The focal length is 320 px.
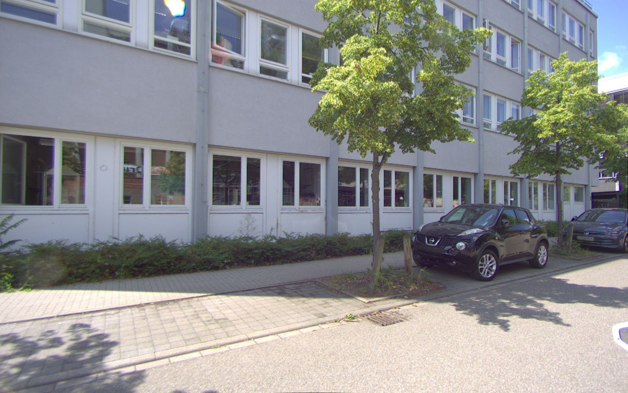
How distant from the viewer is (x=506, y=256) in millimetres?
7519

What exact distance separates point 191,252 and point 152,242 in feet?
2.76

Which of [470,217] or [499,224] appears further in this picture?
[470,217]

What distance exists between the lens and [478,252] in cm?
670

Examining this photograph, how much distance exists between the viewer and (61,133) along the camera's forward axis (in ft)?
25.3

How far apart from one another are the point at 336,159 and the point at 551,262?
7184mm

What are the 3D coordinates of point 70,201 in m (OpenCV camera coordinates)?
(-6.90, 0.07, 9.03)

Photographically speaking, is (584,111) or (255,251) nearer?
(255,251)

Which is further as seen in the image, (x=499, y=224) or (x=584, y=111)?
(x=584, y=111)

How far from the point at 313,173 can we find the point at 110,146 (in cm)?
668

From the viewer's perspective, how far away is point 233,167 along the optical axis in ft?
47.9

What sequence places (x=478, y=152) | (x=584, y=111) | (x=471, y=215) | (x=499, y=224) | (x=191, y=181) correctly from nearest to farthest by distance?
(x=499, y=224) < (x=471, y=215) < (x=191, y=181) < (x=584, y=111) < (x=478, y=152)

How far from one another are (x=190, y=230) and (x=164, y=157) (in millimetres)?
3220

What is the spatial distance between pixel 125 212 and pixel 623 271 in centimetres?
1216

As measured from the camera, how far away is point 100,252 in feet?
22.0

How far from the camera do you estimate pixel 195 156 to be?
9087mm

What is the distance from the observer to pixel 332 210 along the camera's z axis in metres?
11.6

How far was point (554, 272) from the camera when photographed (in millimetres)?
7357

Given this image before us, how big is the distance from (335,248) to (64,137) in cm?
738

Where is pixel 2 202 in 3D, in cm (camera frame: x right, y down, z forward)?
(-717, 8, 736)

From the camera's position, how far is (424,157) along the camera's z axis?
47.4 feet

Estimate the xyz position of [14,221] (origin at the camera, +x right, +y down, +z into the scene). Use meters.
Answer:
(-5.88, 0.43, 6.28)

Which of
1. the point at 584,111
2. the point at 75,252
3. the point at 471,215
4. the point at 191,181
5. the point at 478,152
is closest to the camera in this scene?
the point at 75,252
